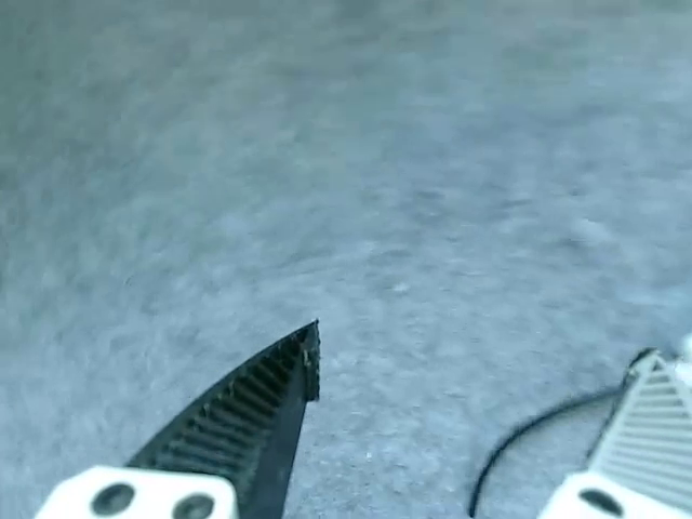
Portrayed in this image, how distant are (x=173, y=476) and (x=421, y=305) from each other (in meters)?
0.168

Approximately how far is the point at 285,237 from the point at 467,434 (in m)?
0.132

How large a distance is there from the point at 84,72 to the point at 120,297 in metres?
0.110

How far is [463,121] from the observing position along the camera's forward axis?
211 millimetres

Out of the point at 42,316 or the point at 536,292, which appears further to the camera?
the point at 42,316

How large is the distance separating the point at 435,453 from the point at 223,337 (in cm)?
12.3

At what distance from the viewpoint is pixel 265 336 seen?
247 millimetres

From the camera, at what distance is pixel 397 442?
0.250 metres

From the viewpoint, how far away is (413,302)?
0.761 feet

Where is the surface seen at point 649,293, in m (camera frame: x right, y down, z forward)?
(0.133, 0.015, 0.216)

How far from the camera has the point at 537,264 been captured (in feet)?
0.720

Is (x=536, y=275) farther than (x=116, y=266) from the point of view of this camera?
No

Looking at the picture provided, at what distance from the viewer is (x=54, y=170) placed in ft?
0.800

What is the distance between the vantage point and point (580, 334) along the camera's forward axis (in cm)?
22.4

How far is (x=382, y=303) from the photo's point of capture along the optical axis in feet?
0.769

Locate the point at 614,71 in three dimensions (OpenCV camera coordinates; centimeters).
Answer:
(10.8, -7.6, 19.8)

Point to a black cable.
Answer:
(526, 427)

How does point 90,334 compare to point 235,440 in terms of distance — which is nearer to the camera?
point 235,440
